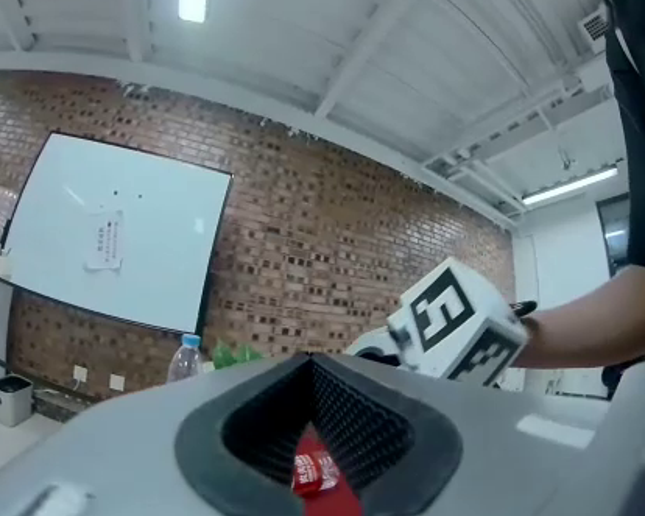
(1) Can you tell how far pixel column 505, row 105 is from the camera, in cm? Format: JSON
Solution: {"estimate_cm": 160.6}
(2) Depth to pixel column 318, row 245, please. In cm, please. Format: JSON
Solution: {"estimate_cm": 179.8}
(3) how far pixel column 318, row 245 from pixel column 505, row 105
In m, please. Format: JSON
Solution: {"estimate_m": 2.155}
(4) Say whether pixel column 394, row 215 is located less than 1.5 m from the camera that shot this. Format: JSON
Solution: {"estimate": false}
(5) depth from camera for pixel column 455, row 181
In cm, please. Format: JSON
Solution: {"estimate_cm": 291.4}
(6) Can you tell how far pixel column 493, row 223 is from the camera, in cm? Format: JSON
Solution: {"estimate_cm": 311.3}
